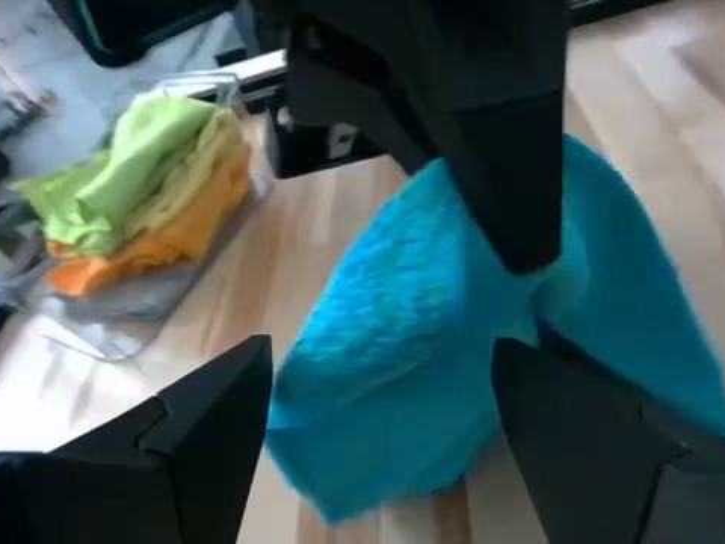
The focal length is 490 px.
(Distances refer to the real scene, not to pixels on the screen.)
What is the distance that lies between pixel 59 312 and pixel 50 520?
1.581 ft

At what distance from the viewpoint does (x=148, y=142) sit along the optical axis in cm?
37.4

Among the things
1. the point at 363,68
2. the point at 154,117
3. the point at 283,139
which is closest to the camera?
the point at 363,68

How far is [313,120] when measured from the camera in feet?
0.45

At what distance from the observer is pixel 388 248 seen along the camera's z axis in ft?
0.31

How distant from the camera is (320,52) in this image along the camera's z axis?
12.1cm

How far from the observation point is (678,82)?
41.0 cm

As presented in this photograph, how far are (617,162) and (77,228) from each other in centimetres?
42.7

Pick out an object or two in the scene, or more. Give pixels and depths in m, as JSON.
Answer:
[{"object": "raised teal cloth", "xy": [407, 348], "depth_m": 0.093}]

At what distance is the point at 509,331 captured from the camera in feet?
0.37

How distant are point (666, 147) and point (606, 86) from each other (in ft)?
0.34

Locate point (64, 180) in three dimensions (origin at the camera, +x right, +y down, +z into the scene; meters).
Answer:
(-0.264, -0.081, 0.423)

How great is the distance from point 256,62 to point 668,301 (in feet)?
2.30

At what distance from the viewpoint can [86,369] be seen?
38.0 centimetres

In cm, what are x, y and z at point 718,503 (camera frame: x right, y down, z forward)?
(3.7, 2.4, 5.2)

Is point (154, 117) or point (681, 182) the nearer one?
point (681, 182)

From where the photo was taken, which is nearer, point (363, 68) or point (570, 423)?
point (570, 423)

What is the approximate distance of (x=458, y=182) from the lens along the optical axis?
99 mm
